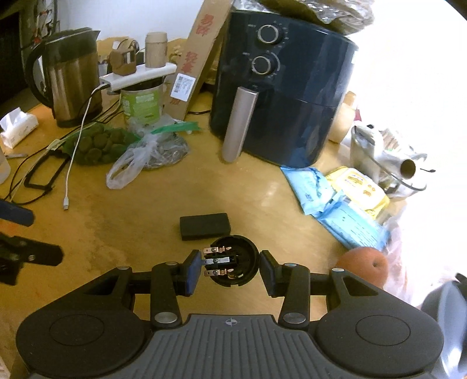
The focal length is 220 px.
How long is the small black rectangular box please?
About 2.7 inches.
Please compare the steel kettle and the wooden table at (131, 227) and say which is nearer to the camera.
The wooden table is closest.
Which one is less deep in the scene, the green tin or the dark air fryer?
The dark air fryer is nearer the lens.
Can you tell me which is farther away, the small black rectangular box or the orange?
The small black rectangular box is further away.
